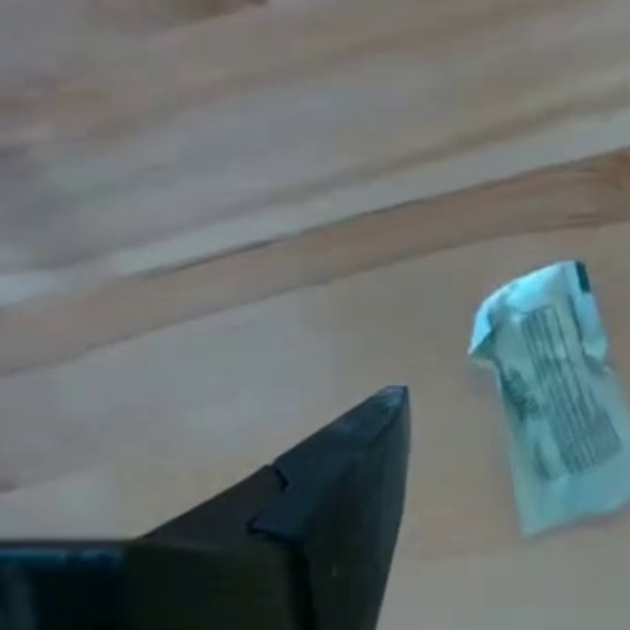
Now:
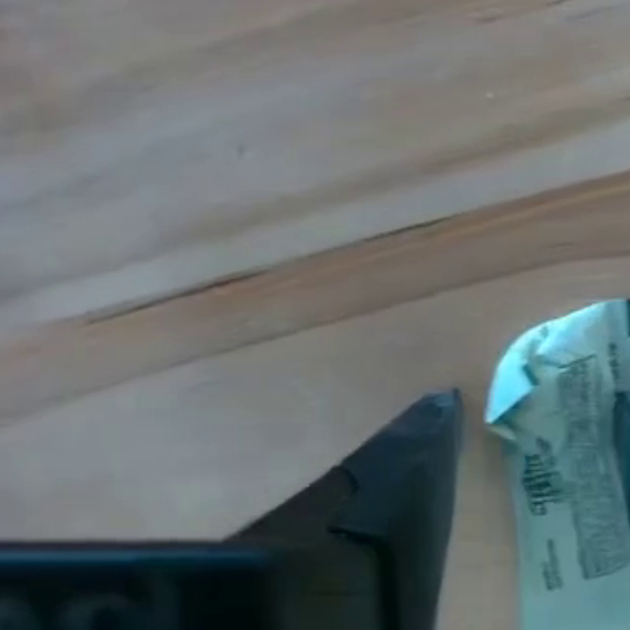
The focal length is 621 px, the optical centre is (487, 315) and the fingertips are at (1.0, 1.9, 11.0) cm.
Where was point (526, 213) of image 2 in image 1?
[479, 197]
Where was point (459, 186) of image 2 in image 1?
[428, 176]
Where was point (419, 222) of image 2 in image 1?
[399, 203]
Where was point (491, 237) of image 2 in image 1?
[453, 215]
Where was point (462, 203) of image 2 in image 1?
[431, 189]
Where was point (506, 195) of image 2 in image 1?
[464, 184]
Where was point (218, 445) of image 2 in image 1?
[251, 377]
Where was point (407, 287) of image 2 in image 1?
[391, 251]
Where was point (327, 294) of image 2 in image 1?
[333, 256]
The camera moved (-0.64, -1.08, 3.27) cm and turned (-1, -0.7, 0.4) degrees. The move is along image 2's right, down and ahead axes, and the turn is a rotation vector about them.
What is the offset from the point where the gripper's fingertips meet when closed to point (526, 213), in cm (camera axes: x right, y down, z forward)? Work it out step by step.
Match in image 1: (479, 197)
Lens distortion: small
Without the rotation = (479, 197) rotated by (1, 0.7, -0.4) degrees = (486, 186)
Disparity in x = 486 - 526 = -40 px
Pixels from centre = 486 - 487 = -1 px
Depth = (focal length * move right - pixels from centre * move ahead) / disparity = (621 * (-0.64) - (-1) * 3.27) / (-40) = (-397.44 - (-3.27)) / (-40) = -394.17 / (-40) = 9.9 cm
Right of the camera = (x - centre x) * depth / focal length = (526 - 487) * 9.9 / 621 = 0.6 cm
Down from the camera = (y - centre y) * depth / focal length = (213 - 315) * 9.9 / 621 = -1.6 cm
From the fingertips = (right, down, depth) - fingertips = (0.6, -1.6, 9.9) - (1.0, 1.9, 11.0) = (-0.4, -3.5, -1.1) cm
Between the fingers? no
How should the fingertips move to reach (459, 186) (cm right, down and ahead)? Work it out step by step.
Match in image 1: (428, 176)
Lens distortion: small
Without the rotation = (428, 176) rotated by (1, 0.7, -0.4) degrees = (434, 165)
Disparity in x = 434 - 459 = -25 px
Pixels from centre = 434 - 487 = -53 px
Depth = (focal length * move right - pixels from centre * move ahead) / disparity = (621 * (-0.64) - (-53) * 3.27) / (-25) = (-397.44 - (-173.31)) / (-25) = -224.13 / (-25) = 9.0 cm
Right of the camera = (x - centre x) * depth / focal length = (459 - 487) * 9.0 / 621 = -0.4 cm
Down from the camera = (y - centre y) * depth / focal length = (186 - 315) * 9.0 / 621 = -1.9 cm
From the fingertips = (right, down, depth) - fingertips = (-0.4, -1.9, 9.0) - (1.0, 1.9, 11.0) = (-1.4, -3.8, -2.0) cm
Between the fingers? no
